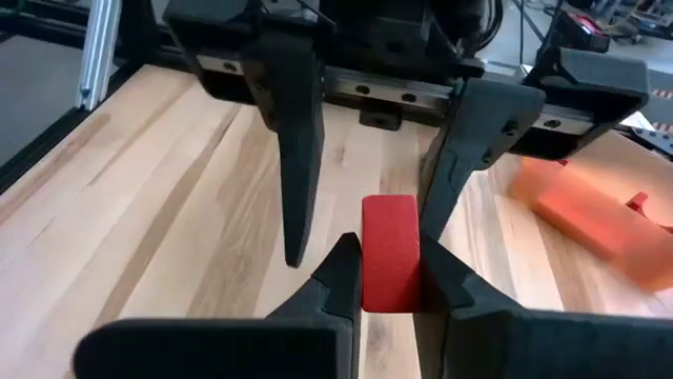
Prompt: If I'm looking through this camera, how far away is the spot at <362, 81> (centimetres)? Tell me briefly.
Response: The distance between the lens and the spot at <362, 81> is 14.2 centimetres.

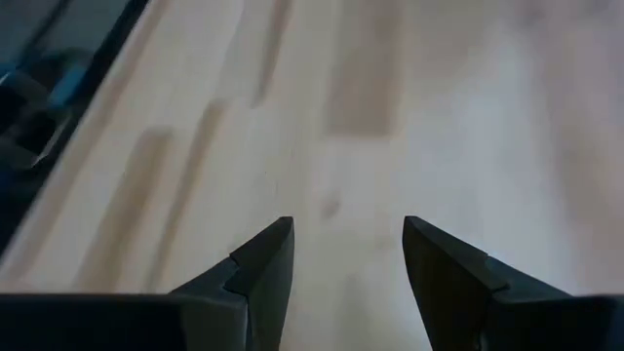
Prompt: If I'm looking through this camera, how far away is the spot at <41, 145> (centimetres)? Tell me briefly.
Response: The distance between the lens and the spot at <41, 145> is 20.9 centimetres.

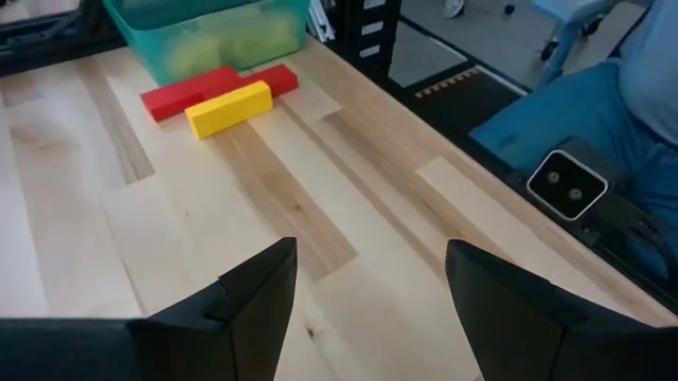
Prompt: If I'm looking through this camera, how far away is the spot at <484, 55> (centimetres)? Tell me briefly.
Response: The distance between the lens and the spot at <484, 55> is 195.8 centimetres.

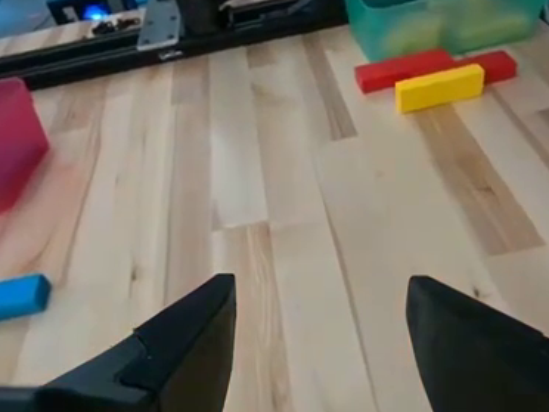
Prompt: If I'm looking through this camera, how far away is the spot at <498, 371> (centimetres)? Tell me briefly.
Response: The distance between the lens and the spot at <498, 371> is 6.9 centimetres.

